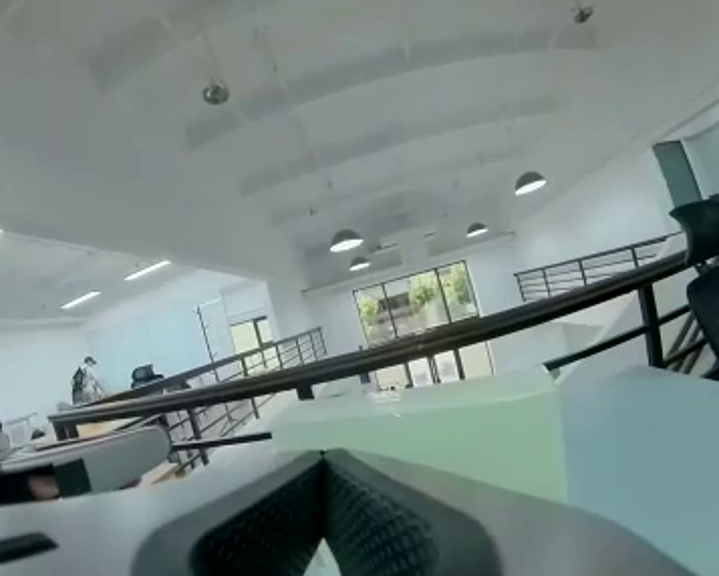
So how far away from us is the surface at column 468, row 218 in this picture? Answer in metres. 7.128 metres
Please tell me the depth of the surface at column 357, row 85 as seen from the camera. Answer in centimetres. 324.7 centimetres
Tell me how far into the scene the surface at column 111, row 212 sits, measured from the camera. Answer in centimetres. 223.8 centimetres
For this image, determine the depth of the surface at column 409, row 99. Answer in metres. 3.842 metres
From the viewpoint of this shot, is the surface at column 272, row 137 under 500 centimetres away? Yes
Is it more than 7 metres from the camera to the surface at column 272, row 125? No
